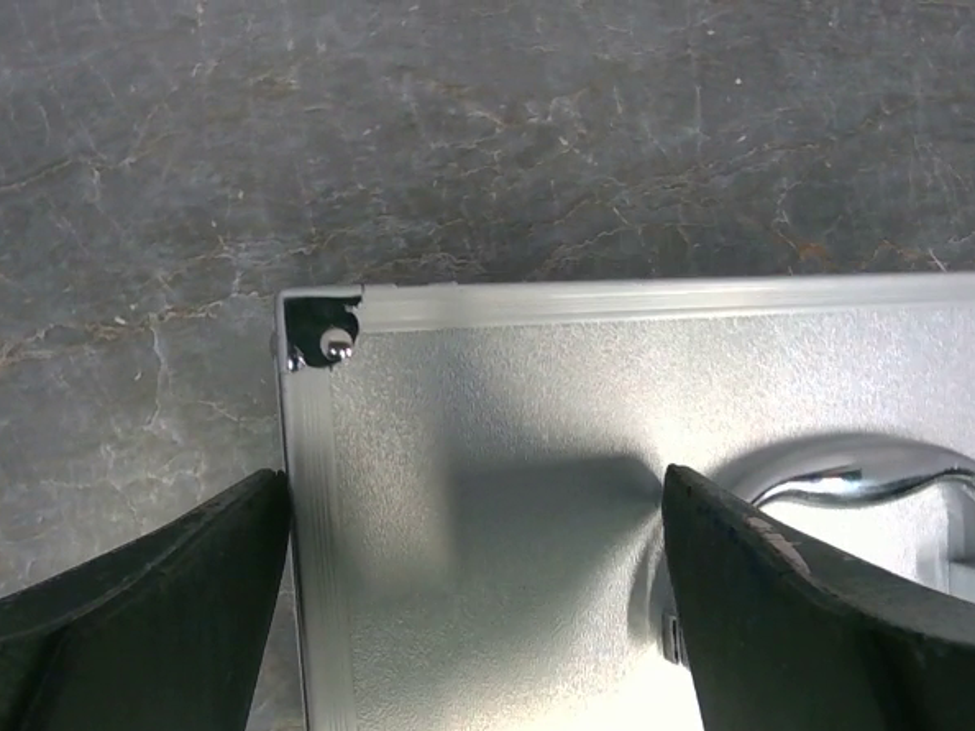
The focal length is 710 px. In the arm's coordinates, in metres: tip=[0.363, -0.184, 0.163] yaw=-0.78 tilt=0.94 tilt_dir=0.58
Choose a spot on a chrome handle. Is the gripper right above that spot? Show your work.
Chrome handle: pixel (846, 472)
Spot straight below the gripper: (471, 484)
Error right in the picture ≈ 0.088 m
Error up in the picture ≈ 0.000 m
Picture right, in the arm's axes = (cos(yaw), sin(yaw)) = (cos(-0.78), sin(-0.78)) = (0.711, -0.703)
Picture up, in the arm's axes = (-sin(yaw), cos(yaw)) = (0.703, 0.711)
Move = error right * picture right + error up * picture up = 0.088 * (0.711, -0.703) + 0.000 * (0.703, 0.711) = (0.063, -0.062) m
Target = tip + move = (0.363, -0.184) + (0.063, -0.062) = (0.426, -0.246) m
Distance to move = sqrt(0.063^2 + (-0.062)^2) = 0.088 m
Lined up (within 0.02 m)? 0.088 >= 0.02, so no
